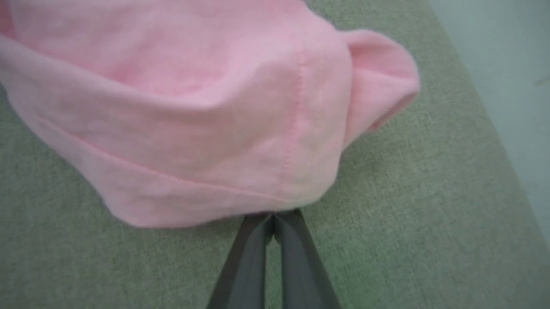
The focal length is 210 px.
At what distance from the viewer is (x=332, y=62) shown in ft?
0.223

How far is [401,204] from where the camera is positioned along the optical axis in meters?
0.131

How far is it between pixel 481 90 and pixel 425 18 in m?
0.083

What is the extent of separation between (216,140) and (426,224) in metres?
0.141

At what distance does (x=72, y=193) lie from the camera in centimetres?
10.2

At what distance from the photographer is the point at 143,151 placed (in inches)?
2.52

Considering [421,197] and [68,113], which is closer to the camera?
[68,113]

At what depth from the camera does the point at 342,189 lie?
0.412ft

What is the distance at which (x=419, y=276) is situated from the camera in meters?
0.122

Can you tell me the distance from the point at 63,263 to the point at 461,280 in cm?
22.3

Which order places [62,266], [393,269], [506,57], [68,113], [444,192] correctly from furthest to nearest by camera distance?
[506,57]
[444,192]
[393,269]
[62,266]
[68,113]

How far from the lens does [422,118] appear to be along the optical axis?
15.4 centimetres

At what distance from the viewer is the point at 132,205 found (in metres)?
0.073

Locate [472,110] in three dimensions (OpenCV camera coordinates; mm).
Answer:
(167, -37, 172)

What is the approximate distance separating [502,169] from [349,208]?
14.8cm

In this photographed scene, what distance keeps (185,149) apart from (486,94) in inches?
10.08

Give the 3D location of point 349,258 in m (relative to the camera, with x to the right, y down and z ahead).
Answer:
(0.042, 0.058, 0.117)

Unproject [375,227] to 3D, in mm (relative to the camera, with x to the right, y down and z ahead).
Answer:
(60, 44, 124)

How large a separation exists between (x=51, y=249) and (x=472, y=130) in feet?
0.931

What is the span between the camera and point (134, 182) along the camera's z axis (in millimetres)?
68

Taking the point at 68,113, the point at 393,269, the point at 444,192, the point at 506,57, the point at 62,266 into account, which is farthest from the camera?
the point at 506,57

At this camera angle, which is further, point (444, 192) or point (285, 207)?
point (444, 192)

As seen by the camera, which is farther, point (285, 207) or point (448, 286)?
point (448, 286)
